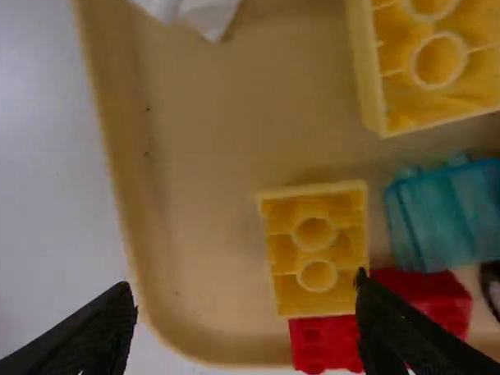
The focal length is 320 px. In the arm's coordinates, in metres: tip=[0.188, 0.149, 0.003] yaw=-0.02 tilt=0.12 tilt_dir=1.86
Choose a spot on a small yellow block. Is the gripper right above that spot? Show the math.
Small yellow block: pixel (318, 253)
Spot straight below the gripper: (248, 237)
Error right in the image ≈ 0.024 m
Error up in the image ≈ 0.006 m, after correcting for the viewing angle (in raw pixels, the point is below the landing spot)
Image right, in the arm's axes = (cos(yaw), sin(yaw)) = (cos(-0.02), sin(-0.02)) = (1.000, -0.020)
Image up, in the arm's axes = (-sin(yaw), cos(yaw)) = (0.020, 1.000)
Move = error right × image right + error up × image up = 0.024 × (1.000, -0.020) + 0.006 × (0.020, 1.000) = (0.024, 0.006) m
New position = tip + move = (0.188, 0.149) + (0.024, 0.006) = (0.212, 0.155) m
Distance to move = √(0.024² + 0.006²) = 0.025 m
Lined up (within 0.02 m)? 0.025 ≥ 0.02, so no
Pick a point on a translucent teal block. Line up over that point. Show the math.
Translucent teal block: pixel (442, 215)
Spot straight below the gripper: (248, 237)
Error right in the image ≈ 0.065 m
Error up in the image ≈ 0.017 m
Image right, in the arm's axes = (cos(yaw), sin(yaw)) = (cos(-0.02), sin(-0.02)) = (1.000, -0.020)
Image up, in the arm's axes = (-sin(yaw), cos(yaw)) = (0.020, 1.000)
Move = error right × image right + error up × image up = 0.065 × (1.000, -0.020) + 0.017 × (0.020, 1.000) = (0.065, 0.016) m
New position = tip + move = (0.188, 0.149) + (0.065, 0.016) = (0.253, 0.165) m
Distance to move = √(0.065² + 0.016²) = 0.067 m
Already lined up (within 0.02 m)? 0.067 ≥ 0.02, so no
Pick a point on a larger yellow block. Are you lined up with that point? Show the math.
Larger yellow block: pixel (434, 59)
Spot straight below the gripper: (248, 237)
Error right in the image ≈ 0.048 m
Error up in the image ≈ 0.066 m
Image right, in the arm's axes = (cos(yaw), sin(yaw)) = (cos(-0.02), sin(-0.02)) = (1.000, -0.020)
Image up, in the arm's axes = (-sin(yaw), cos(yaw)) = (0.020, 1.000)
Move = error right × image right + error up × image up = 0.048 × (1.000, -0.020) + 0.066 × (0.020, 1.000) = (0.049, 0.065) m
New position = tip + move = (0.188, 0.149) + (0.049, 0.065) = (0.237, 0.214) m
Distance to move = √(0.049² + 0.065²) = 0.081 m
Lined up (within 0.02 m)? 0.081 ≥ 0.02, so no
